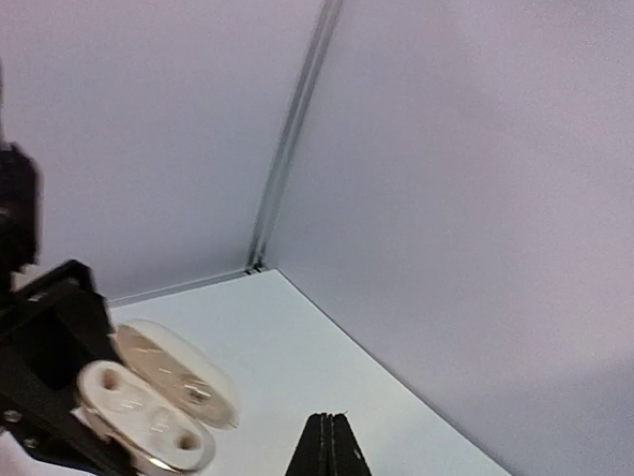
Is point (235, 470) more in the foreground than point (66, 186)?

yes

Distance of point (457, 189) relative to point (308, 16)?

441 millimetres

Is the distance from the camera to point (240, 220) smaller than the distance from the camera to point (457, 189)?

no

